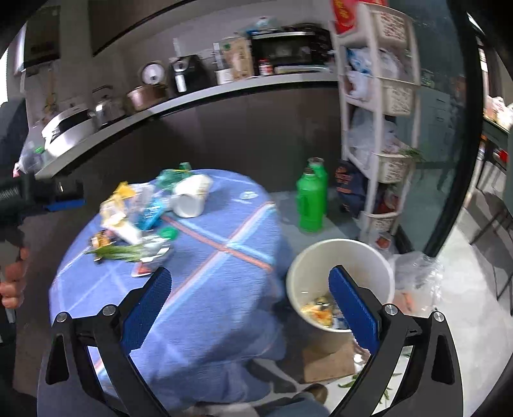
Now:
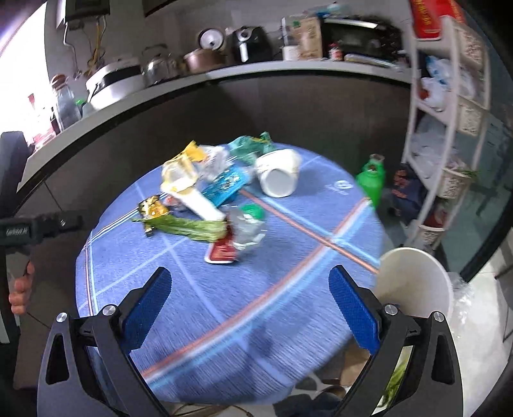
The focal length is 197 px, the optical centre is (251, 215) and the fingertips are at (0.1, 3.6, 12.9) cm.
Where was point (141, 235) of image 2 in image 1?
[92, 264]
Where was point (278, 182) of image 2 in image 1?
[187, 205]
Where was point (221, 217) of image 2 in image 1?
[141, 240]
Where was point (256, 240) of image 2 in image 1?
[159, 254]
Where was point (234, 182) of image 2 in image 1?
[156, 211]
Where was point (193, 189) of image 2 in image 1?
[125, 221]
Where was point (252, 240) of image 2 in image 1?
[157, 254]
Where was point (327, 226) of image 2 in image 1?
[225, 234]
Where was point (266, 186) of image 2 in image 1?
[180, 209]
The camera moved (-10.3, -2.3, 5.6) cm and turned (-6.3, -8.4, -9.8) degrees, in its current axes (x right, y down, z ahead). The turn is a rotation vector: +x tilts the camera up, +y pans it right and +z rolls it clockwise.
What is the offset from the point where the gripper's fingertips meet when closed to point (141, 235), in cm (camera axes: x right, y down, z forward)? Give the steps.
In image 1: (92, 264)
Lens distortion: too large to triangulate
Depth ≈ 31.1 cm
Right of the camera ≈ -19.6 cm
Down from the camera ≈ 3.5 cm
Offset = (right, down, depth) - fingertips = (-19.6, 3.5, 31.1) - (0.1, 3.6, 12.9) = (-19.7, -0.1, 18.2) cm
Between the fingers? no
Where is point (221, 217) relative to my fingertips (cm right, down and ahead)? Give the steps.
In image 1: (141, 240)
Lens distortion: too large to triangulate
Depth ≈ 30.1 cm
Right of the camera = (x - centre x) · depth / focal length = (221 - 251) · 30.1 / 197 = -4.6 cm
Down from the camera = (y - centre y) · depth / focal length = (217 - 215) · 30.1 / 197 = 0.3 cm
Offset = (right, down, depth) - fingertips = (-4.6, 0.3, 30.1) - (0.1, 3.6, 12.9) = (-4.7, -3.3, 17.2) cm
Between the fingers? no
